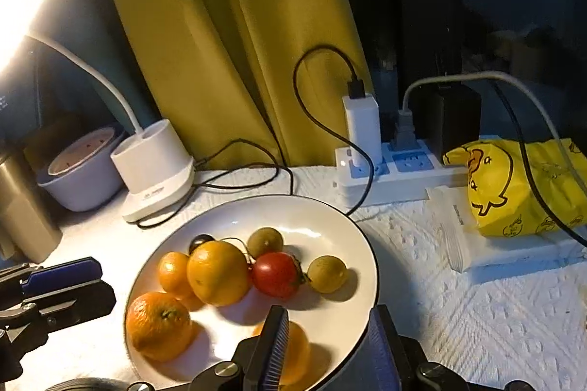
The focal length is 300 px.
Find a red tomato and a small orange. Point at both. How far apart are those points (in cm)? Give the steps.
Red tomato: at (276, 275), depth ≈ 18.2 cm
Small orange: at (160, 330), depth ≈ 15.7 cm
Difference across the image ≈ 7.8 cm
Depth difference = 18.2 − 15.7 = 2.5 cm
Total distance = √(difference across the image² + depth difference²) = √(7.8² + 2.5²) = 8.2 cm
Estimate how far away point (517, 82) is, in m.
0.134
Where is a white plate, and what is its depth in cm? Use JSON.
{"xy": [314, 229], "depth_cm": 22.6}
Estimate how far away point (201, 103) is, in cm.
29.2
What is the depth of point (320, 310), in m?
0.186
